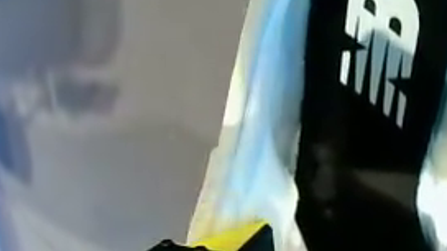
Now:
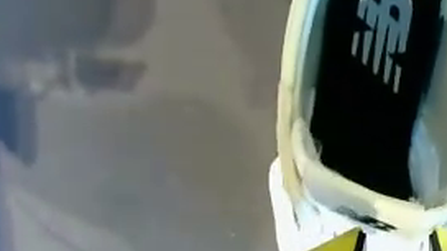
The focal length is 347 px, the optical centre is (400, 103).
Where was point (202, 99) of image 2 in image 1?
[185, 125]
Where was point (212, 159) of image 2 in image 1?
[203, 190]
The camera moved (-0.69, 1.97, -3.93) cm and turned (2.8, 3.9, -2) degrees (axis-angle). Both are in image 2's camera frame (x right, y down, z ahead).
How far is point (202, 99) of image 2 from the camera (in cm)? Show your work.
Same point in image 1: (185, 125)
Lens distortion: too large to triangulate
Depth ~ 20.6 cm
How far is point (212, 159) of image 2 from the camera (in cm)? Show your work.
Same point in image 1: (203, 190)
Lens distortion: too large to triangulate
Depth ~ 21.8 cm
